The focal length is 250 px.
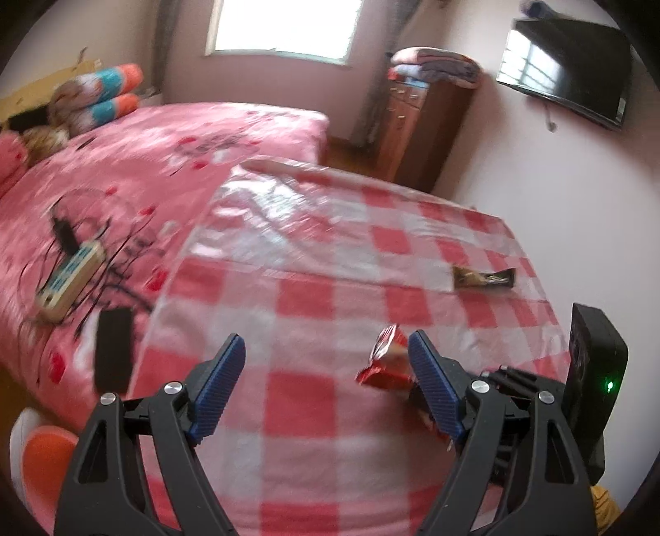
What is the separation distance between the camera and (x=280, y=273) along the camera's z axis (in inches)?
10.39

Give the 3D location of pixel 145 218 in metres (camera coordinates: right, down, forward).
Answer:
(-0.377, -0.106, 0.424)

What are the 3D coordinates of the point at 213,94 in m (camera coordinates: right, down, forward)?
(-1.158, -1.800, 1.948)

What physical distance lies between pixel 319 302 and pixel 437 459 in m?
0.190

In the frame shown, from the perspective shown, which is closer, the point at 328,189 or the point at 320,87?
the point at 328,189

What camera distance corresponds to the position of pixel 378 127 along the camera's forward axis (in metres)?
2.048

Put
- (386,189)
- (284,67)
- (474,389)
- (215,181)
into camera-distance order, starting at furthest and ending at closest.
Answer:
(284,67) > (215,181) > (386,189) > (474,389)

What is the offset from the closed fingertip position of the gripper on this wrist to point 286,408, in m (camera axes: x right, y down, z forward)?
(-0.030, 0.073, 0.042)

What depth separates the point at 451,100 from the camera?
1125mm

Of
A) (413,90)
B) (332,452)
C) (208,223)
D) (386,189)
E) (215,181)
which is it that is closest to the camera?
(332,452)

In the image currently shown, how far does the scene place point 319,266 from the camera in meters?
0.282

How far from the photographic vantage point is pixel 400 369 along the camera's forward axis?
17.7cm

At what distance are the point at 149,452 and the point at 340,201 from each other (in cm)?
39.8

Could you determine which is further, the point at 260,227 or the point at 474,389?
the point at 260,227

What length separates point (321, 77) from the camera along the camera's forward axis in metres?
1.927

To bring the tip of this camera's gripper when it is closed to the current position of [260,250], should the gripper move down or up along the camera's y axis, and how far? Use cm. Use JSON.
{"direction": "up", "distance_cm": 5.7}

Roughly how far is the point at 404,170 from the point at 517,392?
161.4 cm

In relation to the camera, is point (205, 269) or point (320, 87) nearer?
point (205, 269)

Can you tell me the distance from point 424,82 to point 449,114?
247mm

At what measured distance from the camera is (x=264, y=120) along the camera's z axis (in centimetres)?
104.2

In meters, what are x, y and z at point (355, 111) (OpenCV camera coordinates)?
(0.300, -1.586, 2.169)

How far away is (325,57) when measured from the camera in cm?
178.7

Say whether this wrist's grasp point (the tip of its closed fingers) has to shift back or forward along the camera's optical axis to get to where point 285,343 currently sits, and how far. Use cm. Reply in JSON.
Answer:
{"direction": "forward", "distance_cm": 8.1}

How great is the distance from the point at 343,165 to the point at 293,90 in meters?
1.003

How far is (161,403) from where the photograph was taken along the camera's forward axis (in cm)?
6.0

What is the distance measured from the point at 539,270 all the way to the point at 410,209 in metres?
0.688

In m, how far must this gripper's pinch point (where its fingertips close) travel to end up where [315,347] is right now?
0.092
